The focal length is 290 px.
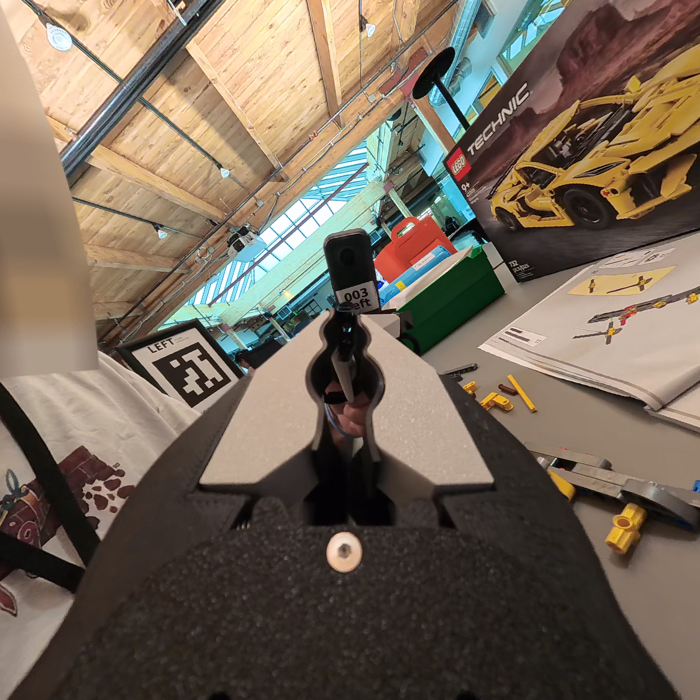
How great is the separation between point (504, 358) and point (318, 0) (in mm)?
4022

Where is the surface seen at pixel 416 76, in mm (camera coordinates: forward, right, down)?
(4512, 1028, -4203)

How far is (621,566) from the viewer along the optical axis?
133 mm

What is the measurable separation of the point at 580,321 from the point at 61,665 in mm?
403

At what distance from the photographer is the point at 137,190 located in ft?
11.277

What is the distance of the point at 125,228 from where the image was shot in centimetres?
377.7

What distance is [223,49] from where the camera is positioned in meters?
2.748

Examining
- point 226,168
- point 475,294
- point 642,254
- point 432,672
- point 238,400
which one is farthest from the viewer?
point 226,168

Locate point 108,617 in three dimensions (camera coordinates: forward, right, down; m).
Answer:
(0.045, -0.037, 0.041)

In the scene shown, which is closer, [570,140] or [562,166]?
[570,140]

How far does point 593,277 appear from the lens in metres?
0.377

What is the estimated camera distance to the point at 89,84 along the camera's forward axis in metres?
2.287

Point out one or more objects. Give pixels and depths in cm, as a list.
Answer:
- half-built grey lego beam (613, 477): 15.9 cm

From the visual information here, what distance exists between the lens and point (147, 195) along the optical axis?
11.803 feet

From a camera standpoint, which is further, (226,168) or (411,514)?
(226,168)

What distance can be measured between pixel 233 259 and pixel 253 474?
5.460m

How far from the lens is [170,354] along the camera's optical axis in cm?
78.5

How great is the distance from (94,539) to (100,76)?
139.02 inches
